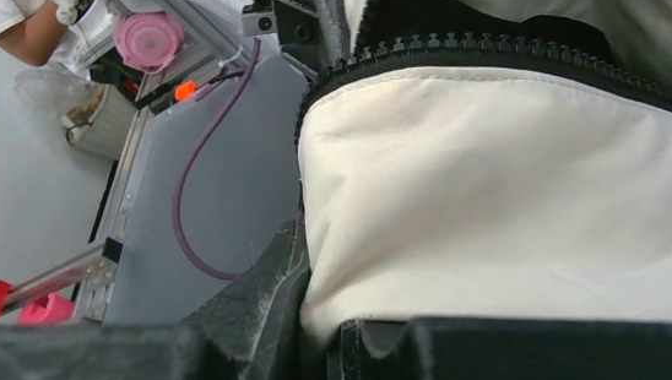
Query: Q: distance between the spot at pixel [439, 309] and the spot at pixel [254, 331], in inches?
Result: Approx. 1.1 in
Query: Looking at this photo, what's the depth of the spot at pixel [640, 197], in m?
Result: Approx. 0.104 m
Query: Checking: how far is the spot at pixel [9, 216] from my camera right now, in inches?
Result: Approx. 87.7 in
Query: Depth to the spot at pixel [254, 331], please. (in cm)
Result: Approx. 7.5 cm
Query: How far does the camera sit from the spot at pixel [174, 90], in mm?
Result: Approx. 940 mm
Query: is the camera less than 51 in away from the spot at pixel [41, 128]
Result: No
